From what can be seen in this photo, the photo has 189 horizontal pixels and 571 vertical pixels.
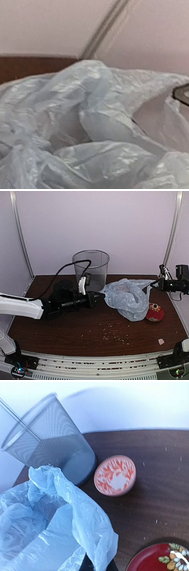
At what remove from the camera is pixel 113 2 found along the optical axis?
2.504 ft

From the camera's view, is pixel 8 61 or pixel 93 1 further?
pixel 93 1

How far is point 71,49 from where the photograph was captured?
2.620 ft

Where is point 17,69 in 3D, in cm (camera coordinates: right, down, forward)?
(-18.5, -6.4, 60.8)

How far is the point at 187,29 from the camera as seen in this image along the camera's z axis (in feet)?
2.153

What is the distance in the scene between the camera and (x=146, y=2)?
73.4cm

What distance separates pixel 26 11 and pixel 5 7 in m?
0.059

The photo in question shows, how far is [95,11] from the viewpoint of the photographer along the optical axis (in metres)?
0.748

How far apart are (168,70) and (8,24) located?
1.421 feet

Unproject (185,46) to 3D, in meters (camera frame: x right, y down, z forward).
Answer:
(0.239, -0.134, 0.661)

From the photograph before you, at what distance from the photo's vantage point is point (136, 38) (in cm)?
76.2

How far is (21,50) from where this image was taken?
670 mm

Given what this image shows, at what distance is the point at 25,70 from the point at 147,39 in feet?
1.156

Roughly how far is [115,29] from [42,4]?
0.273m

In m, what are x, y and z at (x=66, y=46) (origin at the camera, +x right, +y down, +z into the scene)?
(-0.085, -0.144, 0.776)

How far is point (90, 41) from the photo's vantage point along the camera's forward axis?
83.1 cm

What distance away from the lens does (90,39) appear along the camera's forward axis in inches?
32.52

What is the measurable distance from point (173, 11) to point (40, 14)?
35.5 cm

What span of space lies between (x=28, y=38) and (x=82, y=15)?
171mm
